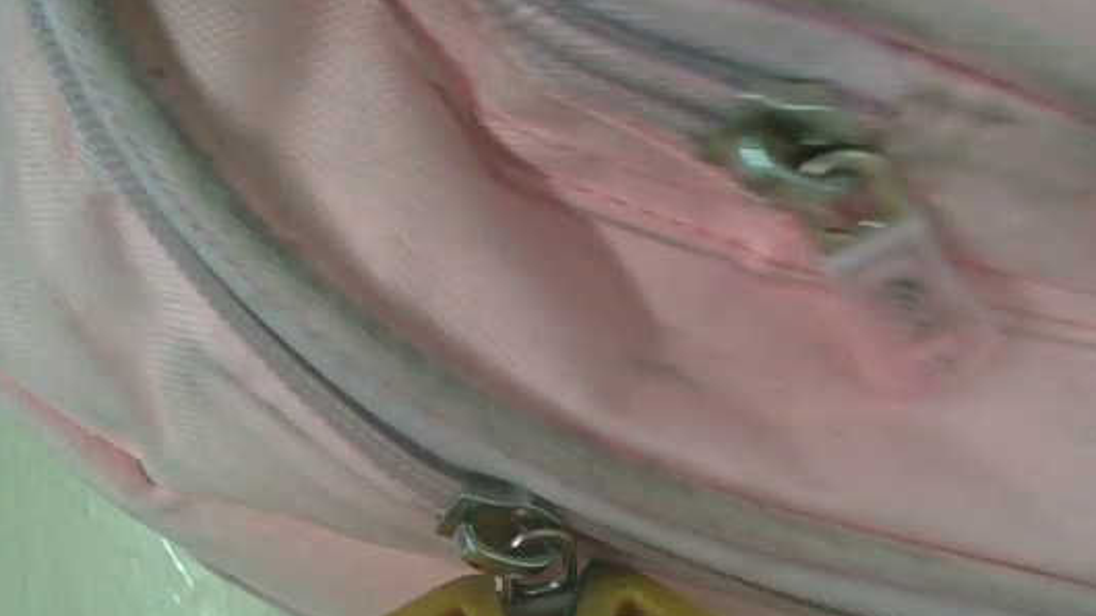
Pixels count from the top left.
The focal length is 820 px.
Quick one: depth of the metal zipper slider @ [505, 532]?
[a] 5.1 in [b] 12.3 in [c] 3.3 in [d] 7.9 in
c
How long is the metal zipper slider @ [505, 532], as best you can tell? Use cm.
1.5 cm
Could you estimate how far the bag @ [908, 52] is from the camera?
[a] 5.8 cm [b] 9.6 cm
a
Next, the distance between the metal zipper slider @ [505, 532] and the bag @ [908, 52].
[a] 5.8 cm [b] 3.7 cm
a
